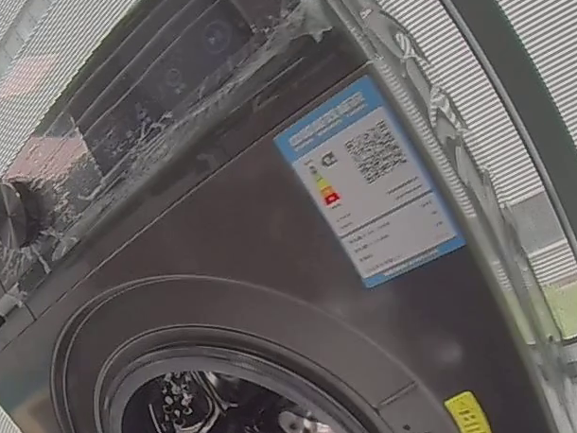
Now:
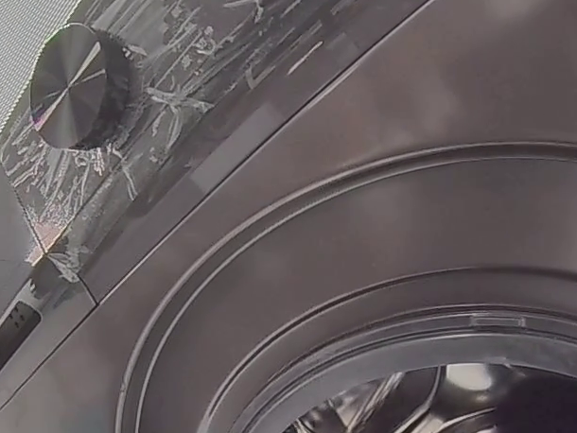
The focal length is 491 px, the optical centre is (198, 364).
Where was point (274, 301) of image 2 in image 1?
[124, 328]
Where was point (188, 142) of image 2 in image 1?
[71, 253]
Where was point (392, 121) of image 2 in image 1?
[162, 258]
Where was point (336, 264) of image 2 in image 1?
[149, 315]
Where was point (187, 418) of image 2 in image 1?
[91, 380]
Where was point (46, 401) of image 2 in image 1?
[13, 364]
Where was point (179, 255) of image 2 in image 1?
[75, 301]
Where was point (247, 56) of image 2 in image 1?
[94, 219]
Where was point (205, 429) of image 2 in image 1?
[100, 387]
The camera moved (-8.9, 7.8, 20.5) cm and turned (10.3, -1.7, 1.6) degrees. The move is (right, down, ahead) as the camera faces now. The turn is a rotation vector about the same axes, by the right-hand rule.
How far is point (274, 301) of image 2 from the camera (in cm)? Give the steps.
Same point in image 1: (124, 328)
Lens distortion: small
With the camera's turn undone = (124, 328) rotated by (-10.3, 1.7, -1.6) degrees = (139, 418)
Shift in x = 139 − 274 = -135 px
Pixels from centre = 139 − 198 = -59 px
Depth = (focal length × move right − pixels from centre × move ahead) / shift = (491 × (-8.9) − (-59) × 20.5) / (-135) = (-4369.9 − (-1209.5)) / (-135) = -3160.4 / (-135) = 23.4 cm
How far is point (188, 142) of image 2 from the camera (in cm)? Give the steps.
Same point in image 1: (71, 253)
Lens distortion: too large to triangulate
Estimated depth ≈ 20.1 cm
